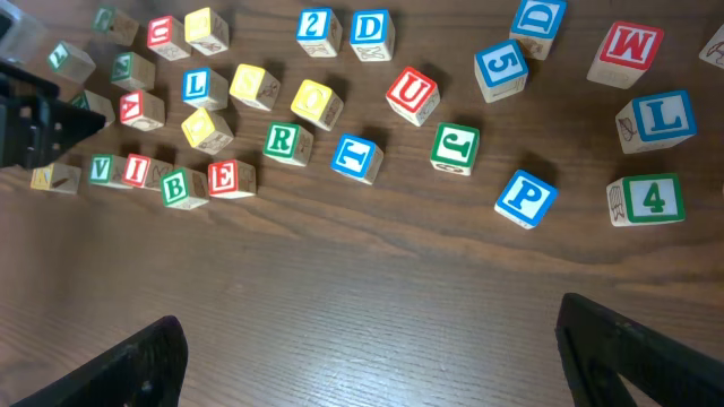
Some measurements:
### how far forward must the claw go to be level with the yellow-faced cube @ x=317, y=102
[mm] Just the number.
243

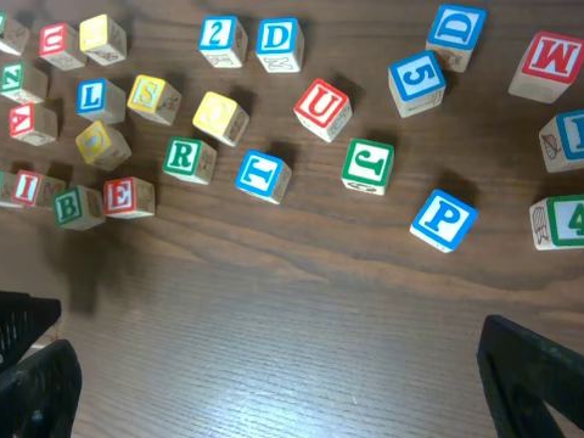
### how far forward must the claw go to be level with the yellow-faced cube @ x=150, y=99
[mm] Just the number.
272

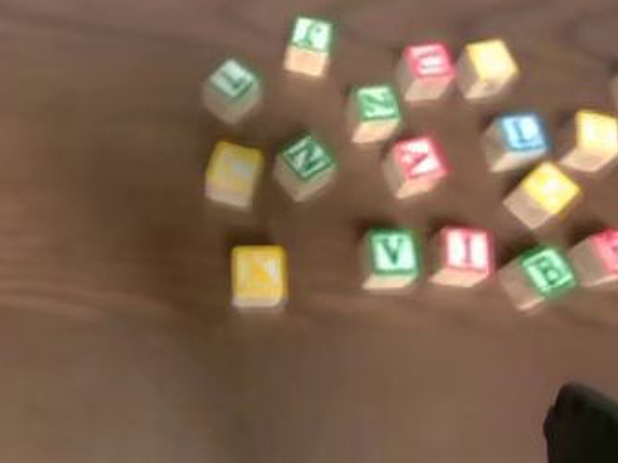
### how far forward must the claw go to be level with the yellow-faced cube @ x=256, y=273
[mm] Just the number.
236

